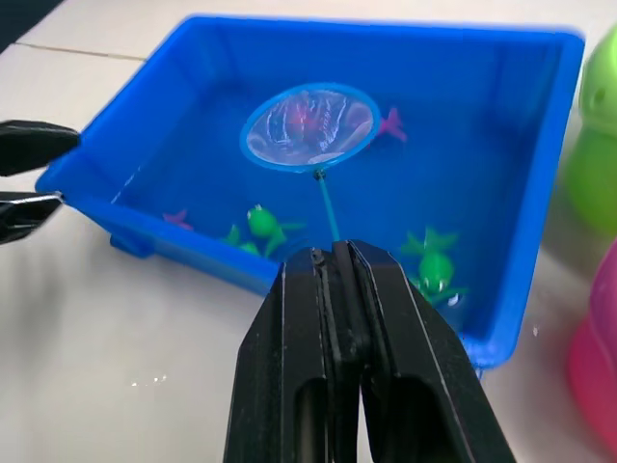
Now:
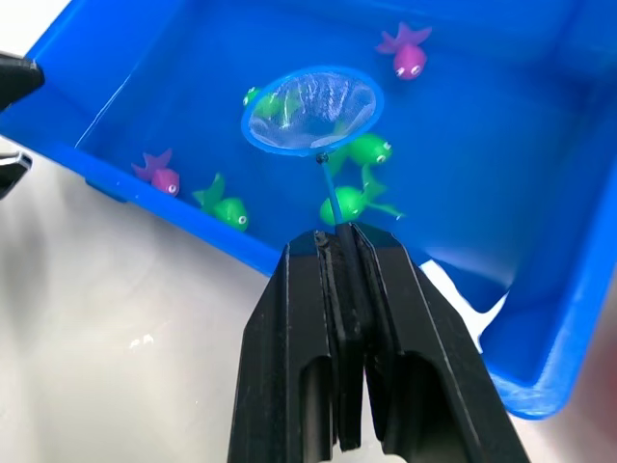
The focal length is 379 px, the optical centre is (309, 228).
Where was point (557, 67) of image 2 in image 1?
[497, 121]
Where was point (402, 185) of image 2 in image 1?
[381, 221]
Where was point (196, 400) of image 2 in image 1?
[204, 427]
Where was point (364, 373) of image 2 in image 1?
on the gripper
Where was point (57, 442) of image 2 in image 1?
out of view
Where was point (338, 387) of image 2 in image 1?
on the gripper
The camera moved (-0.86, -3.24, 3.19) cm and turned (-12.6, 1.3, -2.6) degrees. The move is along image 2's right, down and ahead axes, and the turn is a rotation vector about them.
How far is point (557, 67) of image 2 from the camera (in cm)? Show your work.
Same point in image 1: (497, 121)
Lens distortion: small
Corrected for the turn = (497, 121) rotated by (12.6, -1.3, 2.6) degrees = (510, 35)
Disparity in x = 510 - 557 = -47 px
Pixels from centre = 510 - 309 = 201 px
Depth = (focal length × move right - pixels from centre × move ahead) / disparity = (379 × (-0.86) - 201 × 3.19) / (-47) = (-325.94 - 641.19) / (-47) = -967.13 / (-47) = 20.6 cm
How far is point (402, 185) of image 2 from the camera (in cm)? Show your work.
Same point in image 1: (381, 221)
Lens distortion: small
Corrected for the turn = (381, 221) rotated by (12.6, -1.3, 2.6) degrees = (376, 139)
Disparity in y = 139 - 185 = -46 px
Pixels from centre = 139 - 228 = -89 px
Depth = (focal length × move down - pixels from centre × move ahead) / disparity = (379 × (-3.24) - (-89) × 3.19) / (-46) = (-1227.96 - (-283.91)) / (-46) = -944.05 / (-46) = 20.5 cm
